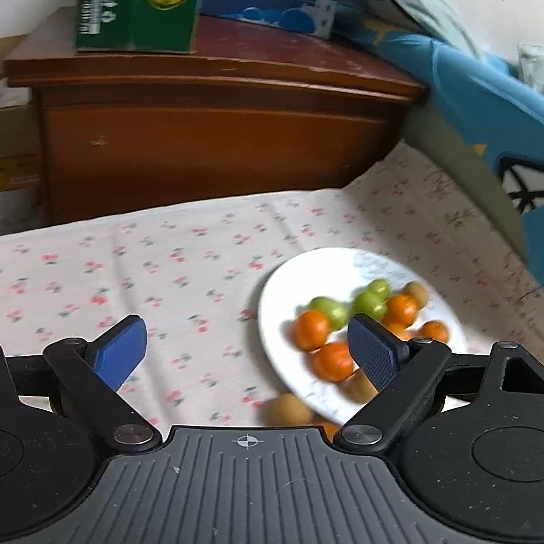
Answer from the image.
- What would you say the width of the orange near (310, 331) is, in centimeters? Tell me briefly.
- The estimated width of the orange near (310, 331) is 2.9 cm.
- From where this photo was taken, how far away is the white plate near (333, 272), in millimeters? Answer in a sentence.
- The white plate near (333, 272) lies at roughly 381 mm from the camera.
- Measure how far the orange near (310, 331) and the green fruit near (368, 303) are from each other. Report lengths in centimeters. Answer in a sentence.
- The direct distance between the orange near (310, 331) and the green fruit near (368, 303) works out to 7.0 cm.
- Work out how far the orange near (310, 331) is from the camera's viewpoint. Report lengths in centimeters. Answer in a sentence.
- Measured from the camera, the orange near (310, 331) is 29.5 cm away.
